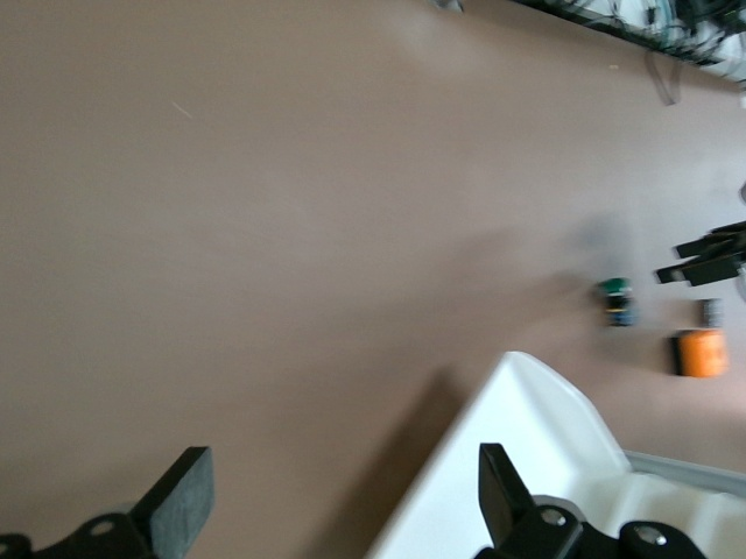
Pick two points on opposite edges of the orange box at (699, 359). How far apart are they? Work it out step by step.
Physical size ≈ 8.4 cm
Edge pixels: (698, 331), (701, 376)
Size in pixels = √((701 - 698)² + (376 - 331)²) = 45 px
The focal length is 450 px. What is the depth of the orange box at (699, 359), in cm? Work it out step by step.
Depth = focal length · physical size / size in pixels = 450 · 8.4 / 45 = 84.0 cm
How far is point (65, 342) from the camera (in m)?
0.323
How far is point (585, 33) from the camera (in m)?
0.769
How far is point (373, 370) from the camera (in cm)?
47.7
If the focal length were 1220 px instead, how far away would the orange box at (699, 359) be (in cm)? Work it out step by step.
Depth = focal length · physical size / size in pixels = 1220 · 8.4 / 45 = 227.7 cm
